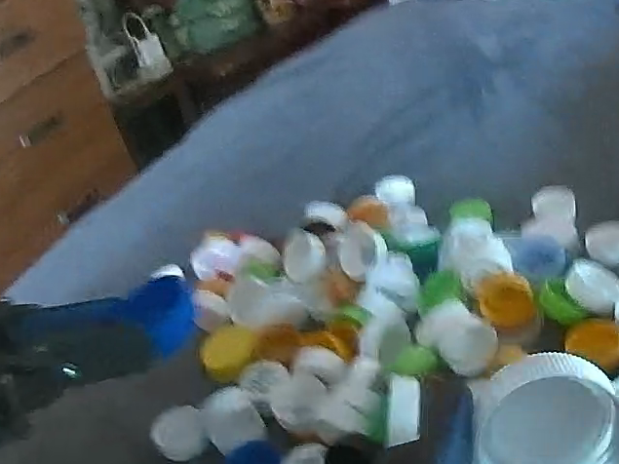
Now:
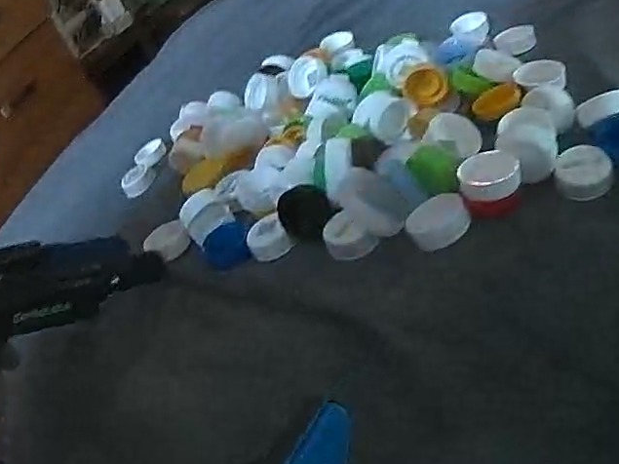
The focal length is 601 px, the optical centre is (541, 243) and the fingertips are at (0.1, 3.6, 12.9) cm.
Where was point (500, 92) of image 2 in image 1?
[599, 330]
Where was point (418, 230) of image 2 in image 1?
out of view
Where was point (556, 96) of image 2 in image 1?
out of view
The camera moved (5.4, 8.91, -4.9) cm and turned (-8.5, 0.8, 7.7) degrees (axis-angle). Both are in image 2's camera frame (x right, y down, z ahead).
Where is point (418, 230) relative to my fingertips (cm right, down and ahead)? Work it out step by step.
Same point in image 1: out of view, so can't triangulate
Depth by eye ≈ 28.6 cm
Right of the camera = (x - centre x) · depth / focal length = (418 - 541) · 28.6 / 601 = -5.9 cm
Down from the camera = (y - centre y) · depth / focal length = (230 - 243) · 28.6 / 601 = -0.6 cm
Offset = (right, down, depth) - fingertips = (-5.9, -0.6, 28.6) - (0.1, 3.6, 12.9) = (-6.0, -4.2, 15.7) cm
Between the fingers? no
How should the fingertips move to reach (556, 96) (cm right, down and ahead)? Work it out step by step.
Same point in image 1: out of view, so can't triangulate
Depth by eye ≈ 32.6 cm
Right of the camera = (x - centre x) · depth / focal length = (556 - 541) · 32.6 / 601 = 0.8 cm
Down from the camera = (y - centre y) · depth / focal length = (96 - 243) · 32.6 / 601 = -8.0 cm
Offset = (right, down, depth) - fingertips = (0.8, -8.0, 32.6) - (0.1, 3.6, 12.9) = (0.7, -11.6, 19.7) cm
Between the fingers? no
